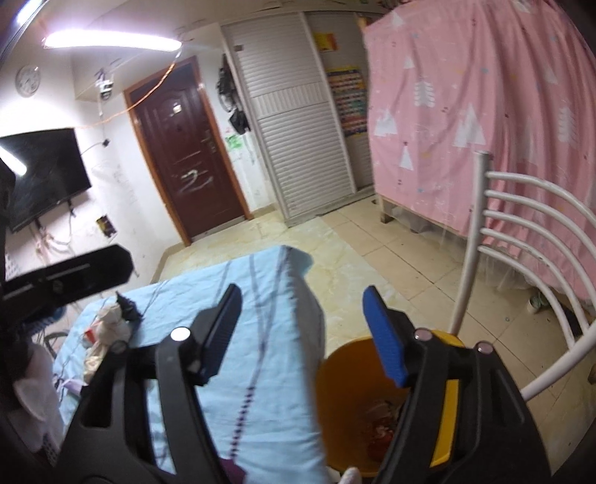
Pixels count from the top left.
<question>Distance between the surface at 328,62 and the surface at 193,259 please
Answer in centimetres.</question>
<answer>238 cm</answer>
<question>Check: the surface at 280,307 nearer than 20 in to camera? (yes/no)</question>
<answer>yes</answer>
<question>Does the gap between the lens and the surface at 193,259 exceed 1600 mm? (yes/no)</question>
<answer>yes</answer>
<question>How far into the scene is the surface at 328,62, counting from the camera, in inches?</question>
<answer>67 in</answer>
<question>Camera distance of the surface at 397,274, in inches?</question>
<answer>50 in</answer>
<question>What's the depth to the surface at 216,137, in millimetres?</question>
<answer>2219 mm</answer>
